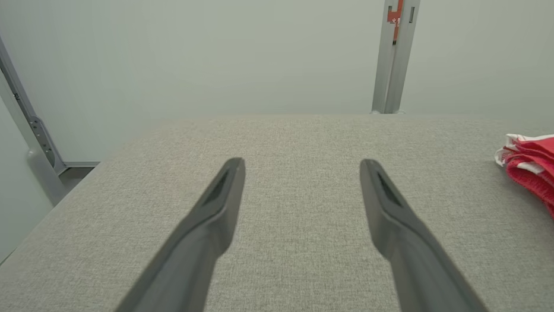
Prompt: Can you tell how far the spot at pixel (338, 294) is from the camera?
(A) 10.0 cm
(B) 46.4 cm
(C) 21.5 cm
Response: (C) 21.5 cm

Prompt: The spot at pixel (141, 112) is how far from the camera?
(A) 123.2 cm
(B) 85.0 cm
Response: (B) 85.0 cm

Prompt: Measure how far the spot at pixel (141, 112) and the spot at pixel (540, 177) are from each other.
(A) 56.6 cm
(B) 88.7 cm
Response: (B) 88.7 cm

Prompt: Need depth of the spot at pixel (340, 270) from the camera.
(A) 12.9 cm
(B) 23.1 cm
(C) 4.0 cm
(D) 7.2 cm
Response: (B) 23.1 cm

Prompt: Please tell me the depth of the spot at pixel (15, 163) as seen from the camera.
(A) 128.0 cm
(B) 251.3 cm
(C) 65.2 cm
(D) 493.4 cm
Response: (C) 65.2 cm

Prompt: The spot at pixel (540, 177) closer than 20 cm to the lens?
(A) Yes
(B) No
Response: (B) No

